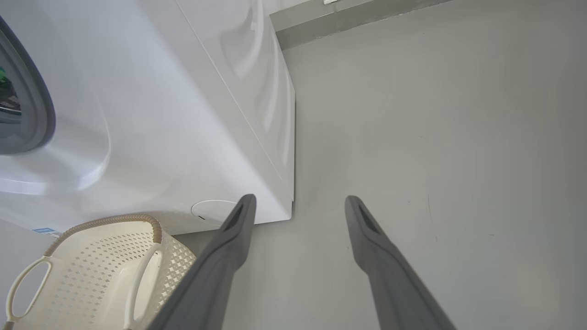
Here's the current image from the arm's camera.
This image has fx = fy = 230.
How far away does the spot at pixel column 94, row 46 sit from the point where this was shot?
16.1 centimetres

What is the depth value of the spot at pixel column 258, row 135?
32.5 centimetres

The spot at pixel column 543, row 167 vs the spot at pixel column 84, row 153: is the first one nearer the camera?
No

